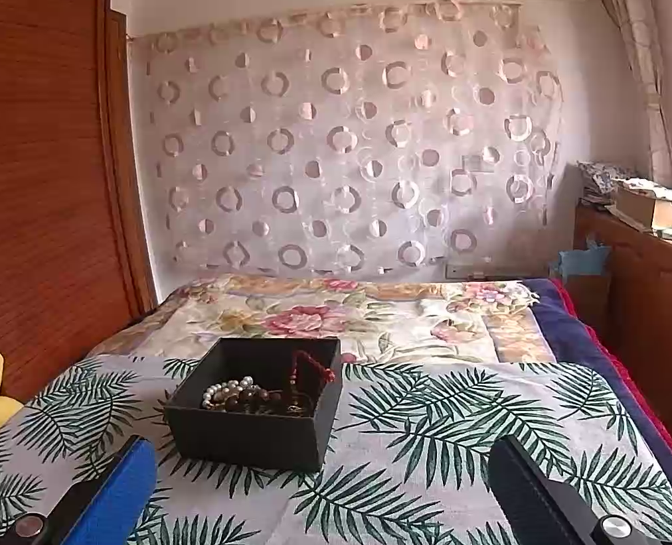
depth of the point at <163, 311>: 1.322 m
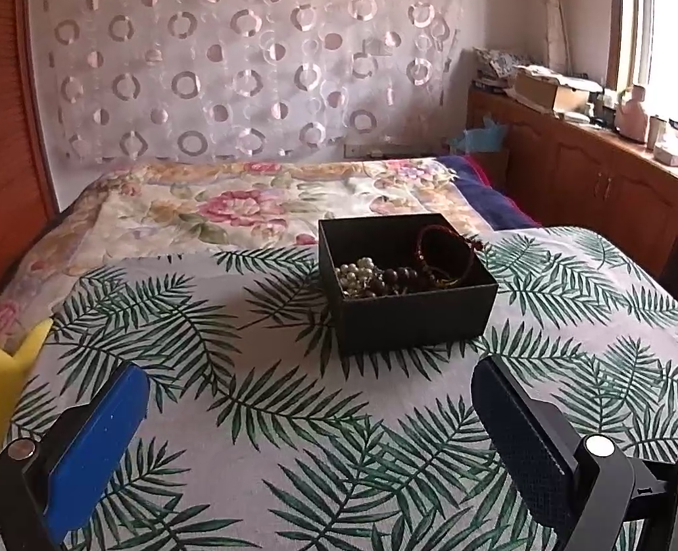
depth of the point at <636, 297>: 0.381 m
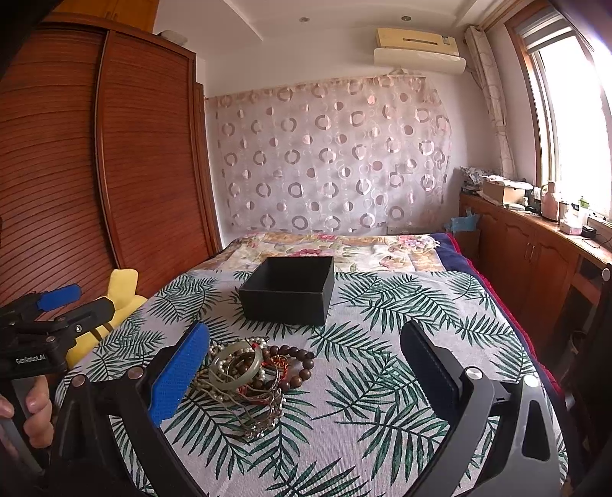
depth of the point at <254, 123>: 1.980 m
